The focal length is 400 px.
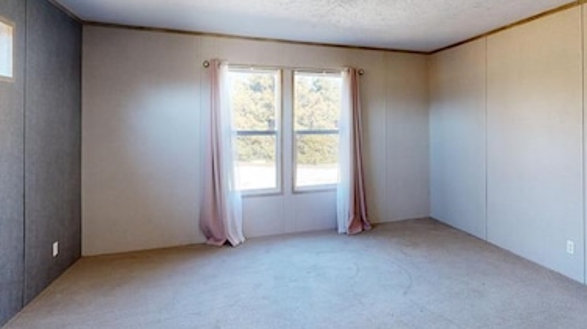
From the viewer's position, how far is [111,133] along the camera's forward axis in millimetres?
4778

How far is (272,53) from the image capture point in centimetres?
508

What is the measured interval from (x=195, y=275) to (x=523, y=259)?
10.6 feet

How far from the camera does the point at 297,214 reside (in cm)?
532

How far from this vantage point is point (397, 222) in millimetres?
5565

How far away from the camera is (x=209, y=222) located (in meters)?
4.90

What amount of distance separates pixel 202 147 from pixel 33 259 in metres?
1.92

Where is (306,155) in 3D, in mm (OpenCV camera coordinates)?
(219, -128, 5319)

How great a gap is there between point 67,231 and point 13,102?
154 cm

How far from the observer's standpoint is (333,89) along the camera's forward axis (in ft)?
17.6

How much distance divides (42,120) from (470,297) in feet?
12.5

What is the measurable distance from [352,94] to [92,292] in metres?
3.44

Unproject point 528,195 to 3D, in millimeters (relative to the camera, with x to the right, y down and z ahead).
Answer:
(2408, 321, 3750)

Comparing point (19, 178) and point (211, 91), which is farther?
point (211, 91)

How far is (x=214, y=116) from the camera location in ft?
15.9

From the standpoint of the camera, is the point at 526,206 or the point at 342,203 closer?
the point at 526,206

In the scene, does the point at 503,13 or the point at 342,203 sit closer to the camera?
the point at 503,13

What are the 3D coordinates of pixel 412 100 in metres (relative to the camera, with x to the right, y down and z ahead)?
(1.75, -0.93, 5.57)

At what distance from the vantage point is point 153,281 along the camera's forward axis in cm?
388

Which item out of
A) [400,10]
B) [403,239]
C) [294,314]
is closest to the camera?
[294,314]

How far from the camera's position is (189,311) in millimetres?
3220

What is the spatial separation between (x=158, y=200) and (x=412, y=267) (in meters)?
2.94

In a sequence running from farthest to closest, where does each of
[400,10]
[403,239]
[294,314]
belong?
[403,239], [400,10], [294,314]
